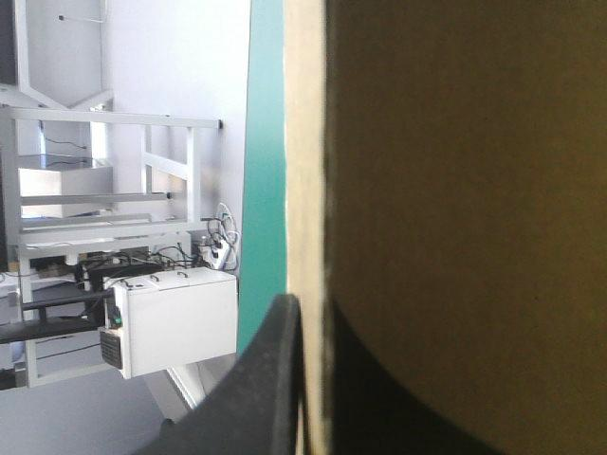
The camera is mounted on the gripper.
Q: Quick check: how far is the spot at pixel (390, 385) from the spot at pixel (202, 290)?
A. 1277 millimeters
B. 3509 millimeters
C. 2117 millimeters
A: C. 2117 millimeters
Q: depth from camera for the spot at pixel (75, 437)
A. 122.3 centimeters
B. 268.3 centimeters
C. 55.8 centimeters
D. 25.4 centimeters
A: B. 268.3 centimeters
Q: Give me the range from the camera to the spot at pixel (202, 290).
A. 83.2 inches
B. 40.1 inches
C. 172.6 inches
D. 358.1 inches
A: A. 83.2 inches
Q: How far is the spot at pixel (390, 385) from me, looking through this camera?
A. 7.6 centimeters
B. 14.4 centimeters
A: A. 7.6 centimeters
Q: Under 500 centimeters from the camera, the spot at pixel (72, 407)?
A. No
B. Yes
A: B. Yes
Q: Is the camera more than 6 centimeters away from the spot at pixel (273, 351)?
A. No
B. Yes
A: B. Yes
